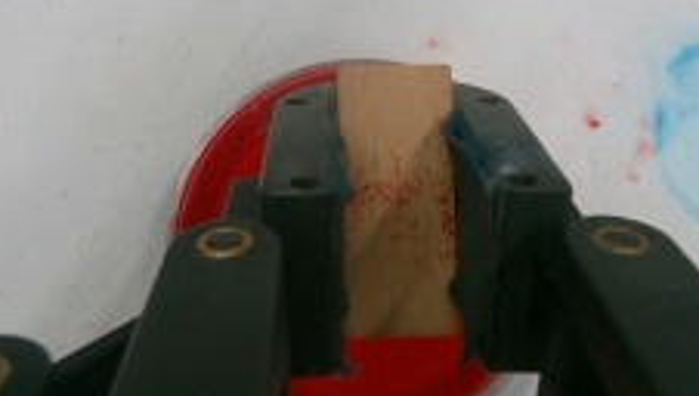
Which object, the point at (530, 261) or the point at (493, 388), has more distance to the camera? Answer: point at (493, 388)
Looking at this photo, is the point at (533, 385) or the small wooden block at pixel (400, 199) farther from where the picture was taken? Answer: point at (533, 385)
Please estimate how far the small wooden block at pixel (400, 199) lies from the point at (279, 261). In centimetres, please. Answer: 3.1
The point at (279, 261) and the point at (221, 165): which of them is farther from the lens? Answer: point at (221, 165)
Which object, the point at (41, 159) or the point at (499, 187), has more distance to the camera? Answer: point at (41, 159)
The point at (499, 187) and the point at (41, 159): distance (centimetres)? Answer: 11.6
